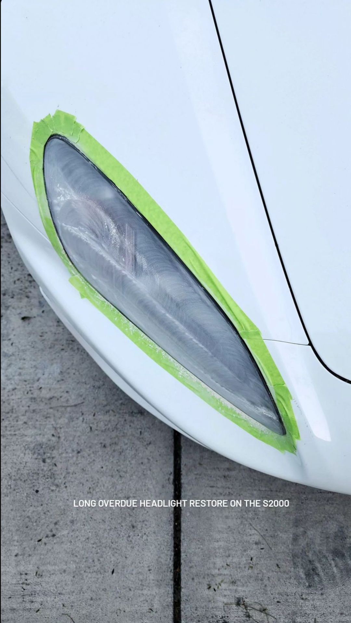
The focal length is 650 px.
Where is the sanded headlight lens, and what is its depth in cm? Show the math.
Position in the image: (149, 281)
Opposite edges: (44, 159), (281, 433)
Size in the image = √((281 − 44)² + (433 − 159)²) = 362 px
Physical size ≈ 56.2 cm
Depth = focal length × physical size / size in the image = 650 × 56.2 / 362 = 100.9 cm
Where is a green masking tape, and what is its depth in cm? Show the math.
Position in the image: (185, 255)
Opposite edges: (37, 123), (295, 451)
Size in the image = √((295 − 37)² + (451 − 123)²) = 417 px
Physical size ≈ 64.6 cm
Depth = focal length × physical size / size in the image = 650 × 64.6 / 417 = 100.7 cm
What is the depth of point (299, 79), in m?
0.991
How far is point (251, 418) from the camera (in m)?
1.000
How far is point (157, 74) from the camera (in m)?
0.991
